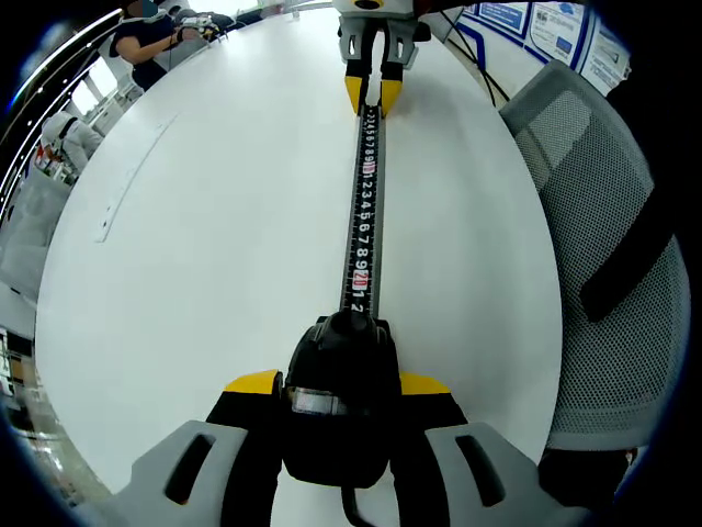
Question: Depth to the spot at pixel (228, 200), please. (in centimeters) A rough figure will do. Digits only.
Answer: 20

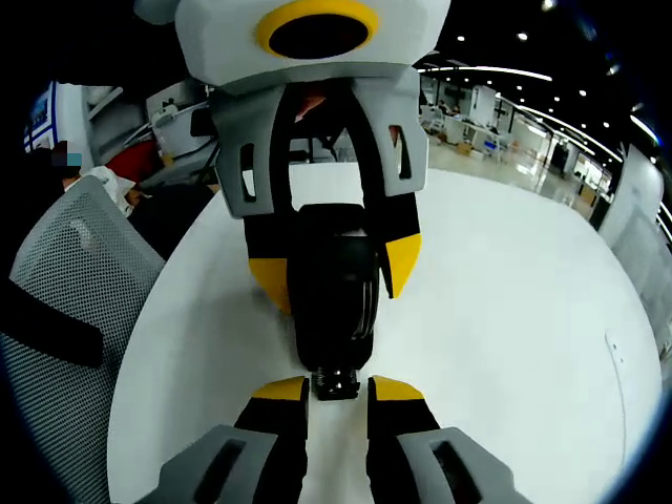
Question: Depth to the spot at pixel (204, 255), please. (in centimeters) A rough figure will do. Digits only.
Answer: 23

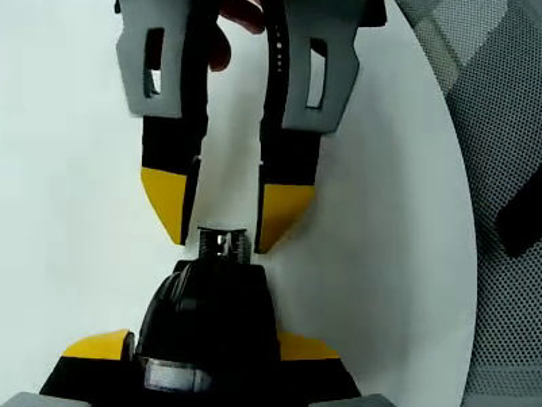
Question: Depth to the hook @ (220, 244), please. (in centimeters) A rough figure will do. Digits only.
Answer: 15

